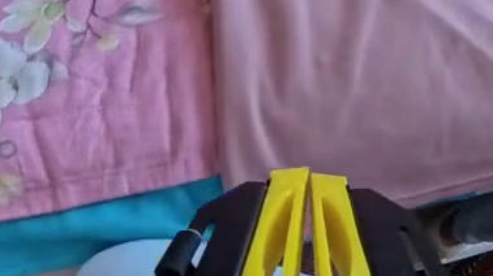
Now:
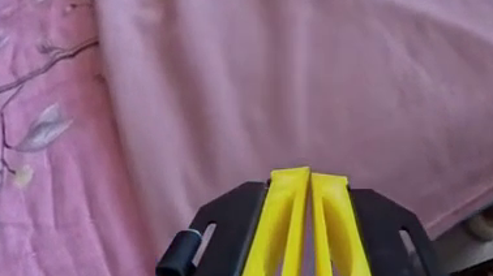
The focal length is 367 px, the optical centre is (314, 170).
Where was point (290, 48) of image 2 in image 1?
[359, 22]
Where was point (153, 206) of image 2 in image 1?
[230, 98]
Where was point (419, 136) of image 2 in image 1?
[435, 117]
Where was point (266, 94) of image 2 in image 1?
[336, 48]
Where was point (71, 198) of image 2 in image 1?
[152, 72]
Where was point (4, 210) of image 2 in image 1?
[80, 64]
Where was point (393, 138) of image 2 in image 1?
[417, 112]
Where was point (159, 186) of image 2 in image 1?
[239, 84]
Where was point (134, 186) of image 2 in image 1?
[215, 79]
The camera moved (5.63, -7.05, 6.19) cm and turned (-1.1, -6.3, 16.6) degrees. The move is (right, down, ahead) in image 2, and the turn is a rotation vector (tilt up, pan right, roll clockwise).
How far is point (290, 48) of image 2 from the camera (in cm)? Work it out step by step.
Same point in image 1: (359, 22)
Lens distortion: too large to triangulate
Depth by eye ≈ 27.8 cm
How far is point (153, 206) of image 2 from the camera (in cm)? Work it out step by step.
Same point in image 1: (230, 98)
Lens distortion: too large to triangulate
Depth by eye ≈ 23.1 cm
